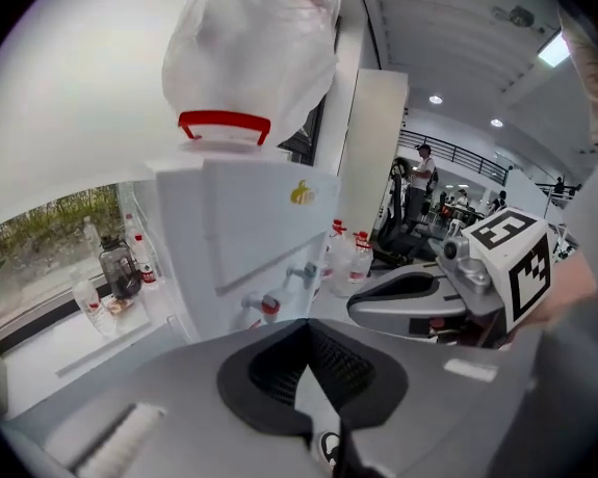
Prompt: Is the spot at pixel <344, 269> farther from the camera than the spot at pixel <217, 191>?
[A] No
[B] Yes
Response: B

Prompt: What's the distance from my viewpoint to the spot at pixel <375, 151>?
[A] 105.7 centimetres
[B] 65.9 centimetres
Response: A

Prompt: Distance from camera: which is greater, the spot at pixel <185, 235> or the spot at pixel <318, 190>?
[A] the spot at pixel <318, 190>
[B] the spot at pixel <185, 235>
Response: A

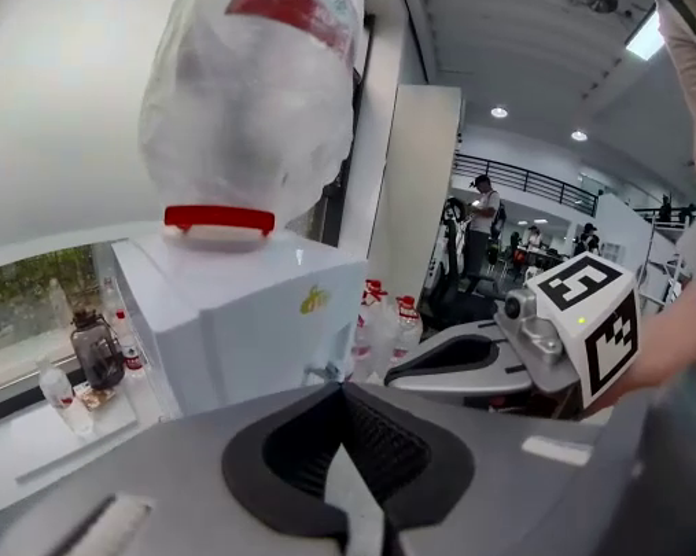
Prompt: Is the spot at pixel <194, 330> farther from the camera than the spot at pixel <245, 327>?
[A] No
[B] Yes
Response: A

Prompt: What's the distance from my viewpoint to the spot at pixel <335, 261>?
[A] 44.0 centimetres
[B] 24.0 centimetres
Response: B

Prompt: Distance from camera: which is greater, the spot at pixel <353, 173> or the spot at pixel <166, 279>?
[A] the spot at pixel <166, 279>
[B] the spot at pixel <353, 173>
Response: B

